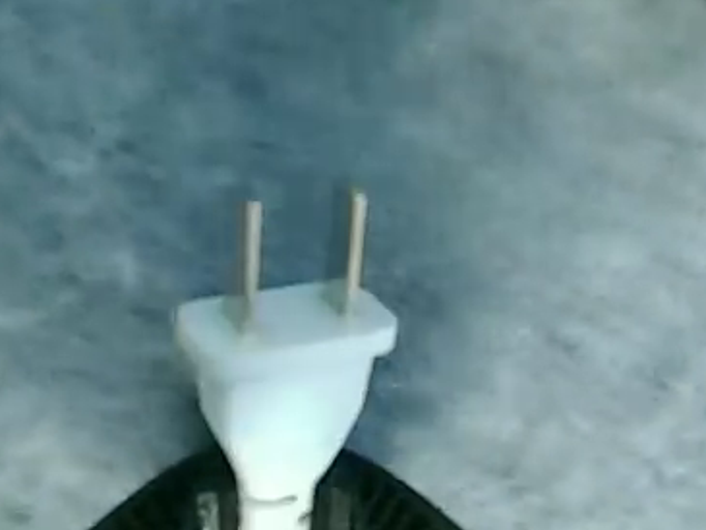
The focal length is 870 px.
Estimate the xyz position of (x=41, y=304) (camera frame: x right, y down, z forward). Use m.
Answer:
(-0.040, 0.005, 0.112)

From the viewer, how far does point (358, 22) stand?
0.103 metres

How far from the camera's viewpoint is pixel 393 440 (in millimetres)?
122

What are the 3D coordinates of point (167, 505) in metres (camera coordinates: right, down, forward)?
(-0.024, 0.030, 0.109)

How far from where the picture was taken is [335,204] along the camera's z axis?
111mm

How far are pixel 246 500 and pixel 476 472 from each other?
0.034 m

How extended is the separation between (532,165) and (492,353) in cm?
2.6

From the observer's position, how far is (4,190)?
0.350 ft

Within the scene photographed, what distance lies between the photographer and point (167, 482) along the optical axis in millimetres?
115

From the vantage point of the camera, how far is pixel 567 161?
11.1cm

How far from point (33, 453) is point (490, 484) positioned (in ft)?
0.212

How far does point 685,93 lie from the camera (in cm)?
10.9

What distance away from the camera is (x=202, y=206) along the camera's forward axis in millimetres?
109

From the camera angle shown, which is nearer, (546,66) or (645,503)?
(546,66)

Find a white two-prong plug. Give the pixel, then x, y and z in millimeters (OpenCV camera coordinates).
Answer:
(281, 364), at (-8, 11, 100)
